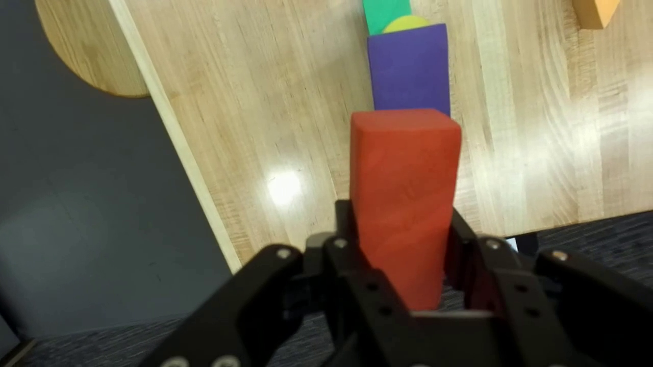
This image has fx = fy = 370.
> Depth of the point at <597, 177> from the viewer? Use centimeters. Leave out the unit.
41.6
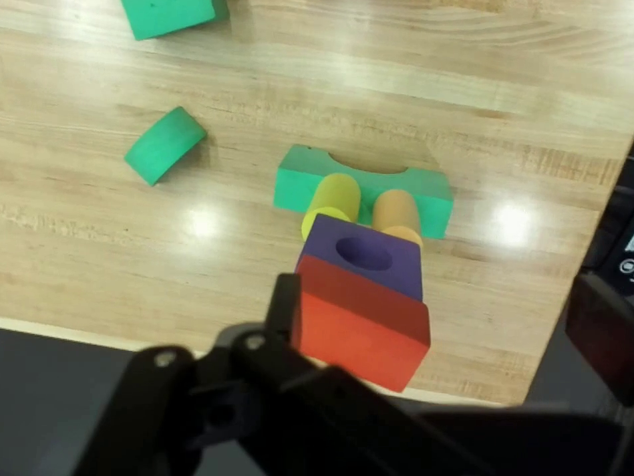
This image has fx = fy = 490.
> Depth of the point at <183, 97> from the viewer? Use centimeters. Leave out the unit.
48.0
